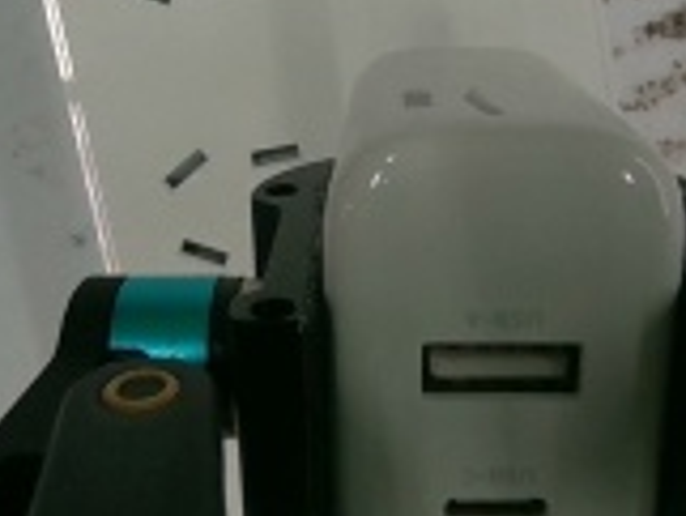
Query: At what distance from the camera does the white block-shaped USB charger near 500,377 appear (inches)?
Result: ~3.2 in
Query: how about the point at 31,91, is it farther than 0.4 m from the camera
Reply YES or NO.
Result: NO
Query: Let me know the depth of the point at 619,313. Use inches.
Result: ~3.1 in
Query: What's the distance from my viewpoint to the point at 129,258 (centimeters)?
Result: ~15.1 cm
